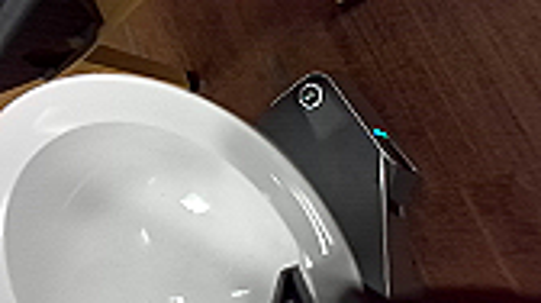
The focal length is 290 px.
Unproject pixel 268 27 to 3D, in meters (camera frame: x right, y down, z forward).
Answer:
(-0.003, -0.433, 1.013)

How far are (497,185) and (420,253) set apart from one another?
0.267 meters

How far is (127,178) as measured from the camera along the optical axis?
16.3 cm

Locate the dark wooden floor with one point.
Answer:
[452, 72]

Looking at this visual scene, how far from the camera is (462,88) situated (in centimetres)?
75.7

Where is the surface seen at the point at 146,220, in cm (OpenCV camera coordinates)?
(-6.9, 3.9, 16.4)

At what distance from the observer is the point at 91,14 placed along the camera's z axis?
357mm

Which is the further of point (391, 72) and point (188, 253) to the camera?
point (391, 72)

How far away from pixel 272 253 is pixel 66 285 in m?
0.114

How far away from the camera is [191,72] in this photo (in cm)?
119.3

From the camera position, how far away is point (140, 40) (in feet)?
4.430

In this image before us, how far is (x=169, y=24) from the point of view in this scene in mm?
1252

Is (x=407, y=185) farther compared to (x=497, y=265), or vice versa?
(x=497, y=265)

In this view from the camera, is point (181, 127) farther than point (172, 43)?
No

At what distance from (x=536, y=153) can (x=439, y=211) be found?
0.840 ft

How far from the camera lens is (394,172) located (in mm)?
562

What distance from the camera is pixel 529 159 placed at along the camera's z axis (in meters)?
0.700

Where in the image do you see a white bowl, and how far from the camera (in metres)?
(120, 211), 0.164 metres
